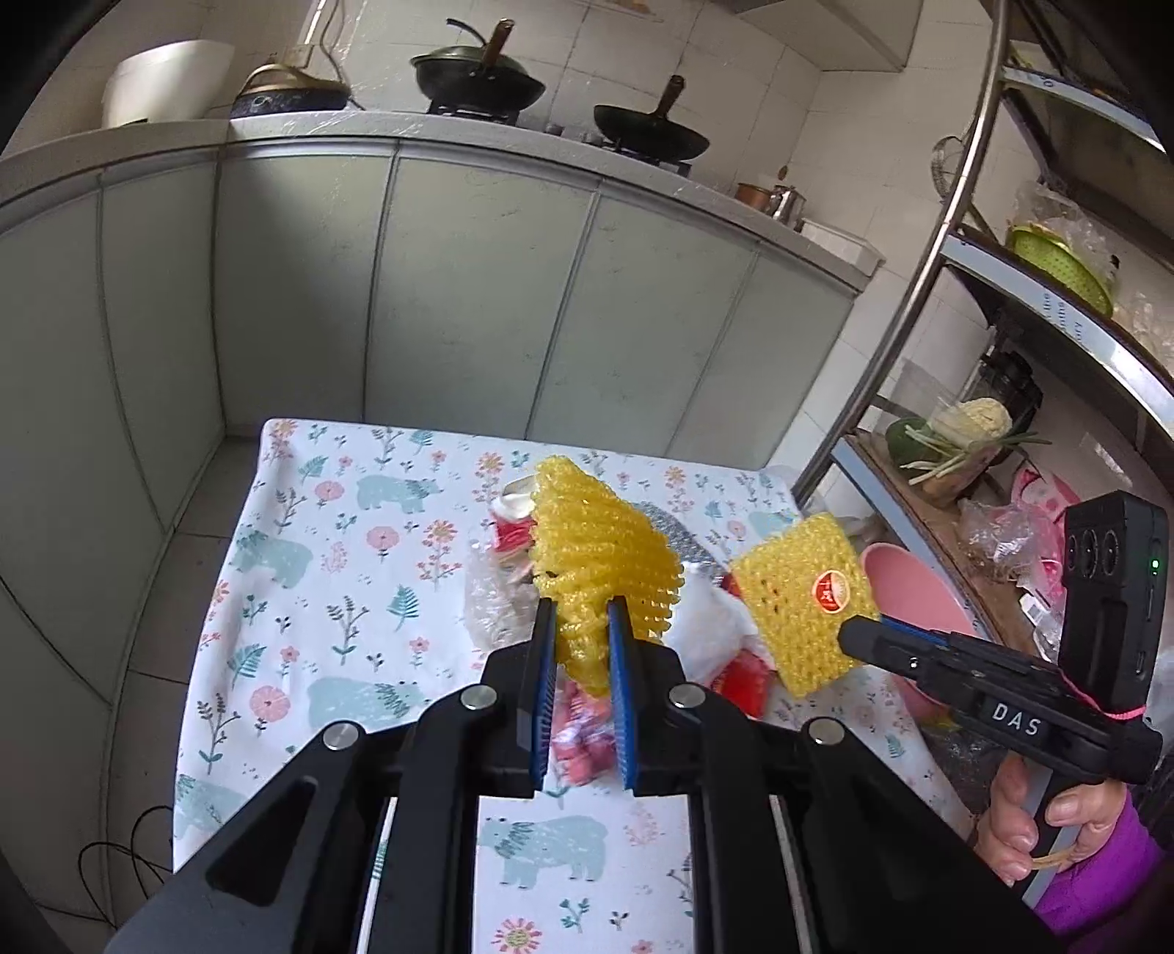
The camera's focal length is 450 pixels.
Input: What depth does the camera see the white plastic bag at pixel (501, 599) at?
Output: 24.6 cm
